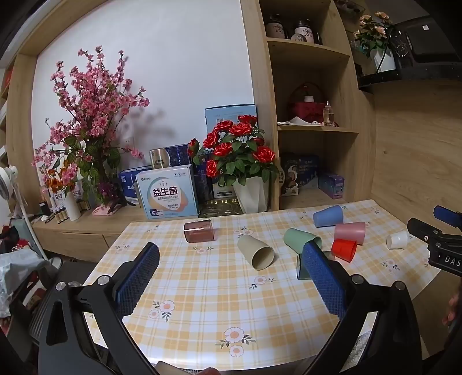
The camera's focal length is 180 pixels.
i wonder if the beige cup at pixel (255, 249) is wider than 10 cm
No
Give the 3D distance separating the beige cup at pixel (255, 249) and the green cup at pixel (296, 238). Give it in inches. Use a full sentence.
The Euclidean distance from the beige cup at pixel (255, 249) to the green cup at pixel (296, 238) measures 5.1 in.
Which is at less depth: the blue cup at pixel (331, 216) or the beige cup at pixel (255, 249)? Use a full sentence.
Between the beige cup at pixel (255, 249) and the blue cup at pixel (331, 216), the nearer to the camera turns out to be the beige cup.
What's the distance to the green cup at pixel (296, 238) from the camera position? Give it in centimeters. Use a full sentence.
Measured from the camera, the green cup at pixel (296, 238) is 46.7 cm away.
